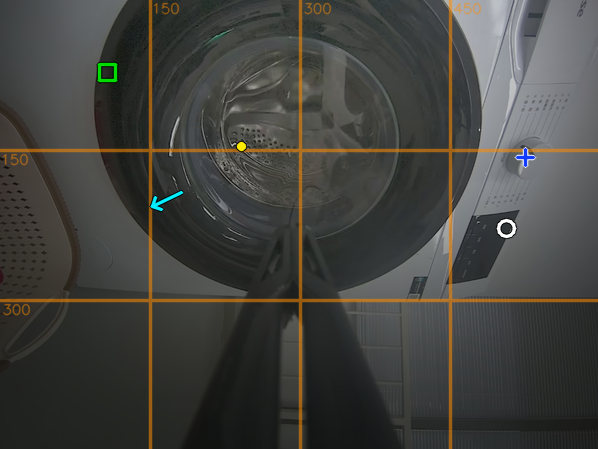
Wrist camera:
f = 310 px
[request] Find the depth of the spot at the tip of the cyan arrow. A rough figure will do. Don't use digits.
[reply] Forty-six centimetres
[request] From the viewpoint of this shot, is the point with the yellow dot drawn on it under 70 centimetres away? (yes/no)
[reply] Yes
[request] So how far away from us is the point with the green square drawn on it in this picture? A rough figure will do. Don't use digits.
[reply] Thirty-six centimetres
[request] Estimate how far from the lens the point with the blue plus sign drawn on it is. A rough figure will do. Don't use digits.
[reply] Forty-three centimetres
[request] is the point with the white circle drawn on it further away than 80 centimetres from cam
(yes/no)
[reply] No
